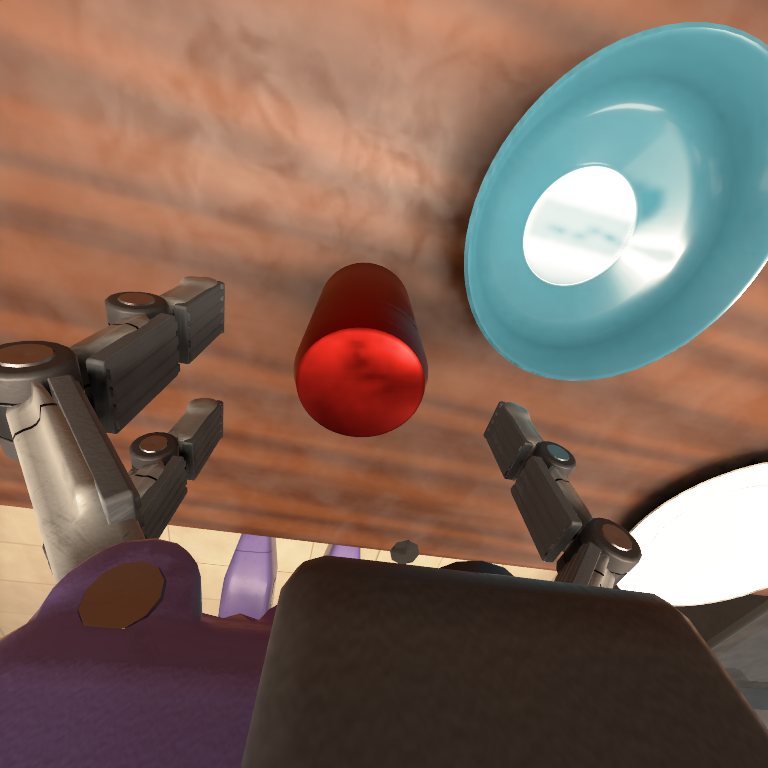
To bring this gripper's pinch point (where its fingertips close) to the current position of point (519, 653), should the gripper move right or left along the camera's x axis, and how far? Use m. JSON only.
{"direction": "right", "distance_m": 0.017}

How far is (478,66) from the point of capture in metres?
0.189

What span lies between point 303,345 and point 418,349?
5.2cm

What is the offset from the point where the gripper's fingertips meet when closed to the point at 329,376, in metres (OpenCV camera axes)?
(-0.016, -0.010, 0.006)

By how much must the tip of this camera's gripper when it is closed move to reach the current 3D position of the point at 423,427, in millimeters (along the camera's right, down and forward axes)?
(44, 33, 162)

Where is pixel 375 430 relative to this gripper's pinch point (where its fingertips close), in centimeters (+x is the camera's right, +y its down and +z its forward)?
(0.4, 1.7, 2.3)

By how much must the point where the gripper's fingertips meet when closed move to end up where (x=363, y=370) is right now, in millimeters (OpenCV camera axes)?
(-1, -13, 5)

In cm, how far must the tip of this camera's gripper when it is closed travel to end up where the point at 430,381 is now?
14.6

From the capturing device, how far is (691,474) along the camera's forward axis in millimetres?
358

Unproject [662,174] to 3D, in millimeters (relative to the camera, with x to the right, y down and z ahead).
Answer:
(165, -124, 208)

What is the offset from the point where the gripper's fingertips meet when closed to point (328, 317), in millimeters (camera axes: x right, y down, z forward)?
(-17, -37, 6)

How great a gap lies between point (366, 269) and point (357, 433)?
109mm

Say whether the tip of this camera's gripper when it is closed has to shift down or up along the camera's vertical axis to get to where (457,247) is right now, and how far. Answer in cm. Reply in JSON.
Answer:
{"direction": "up", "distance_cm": 9.9}

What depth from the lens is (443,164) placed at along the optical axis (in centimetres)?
21.2

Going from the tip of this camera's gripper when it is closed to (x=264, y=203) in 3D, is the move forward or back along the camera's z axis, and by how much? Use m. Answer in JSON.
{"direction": "forward", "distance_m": 0.067}

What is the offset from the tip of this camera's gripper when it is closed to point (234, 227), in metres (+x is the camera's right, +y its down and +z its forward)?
(-0.088, -0.108, 0.073)

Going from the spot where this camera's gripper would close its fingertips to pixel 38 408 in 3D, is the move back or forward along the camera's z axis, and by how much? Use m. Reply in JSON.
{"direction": "back", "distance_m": 0.093}

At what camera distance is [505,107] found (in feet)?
0.653

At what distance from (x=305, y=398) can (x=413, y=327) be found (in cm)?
6.3

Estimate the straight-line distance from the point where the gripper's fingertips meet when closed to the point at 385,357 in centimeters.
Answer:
2.0
